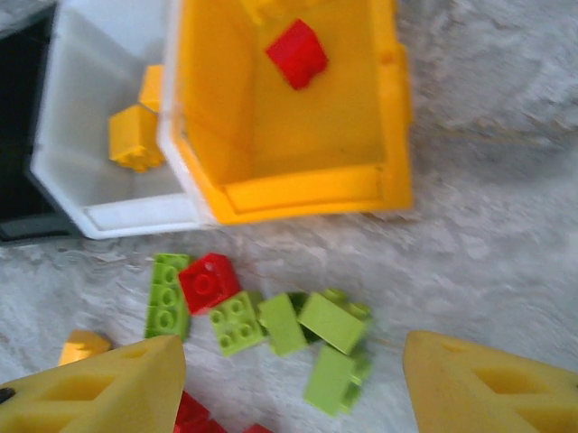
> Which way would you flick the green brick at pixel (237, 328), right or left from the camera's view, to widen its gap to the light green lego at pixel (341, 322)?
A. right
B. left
B. left
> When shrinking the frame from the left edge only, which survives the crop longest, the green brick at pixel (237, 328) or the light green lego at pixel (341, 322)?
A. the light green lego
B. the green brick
A. the light green lego
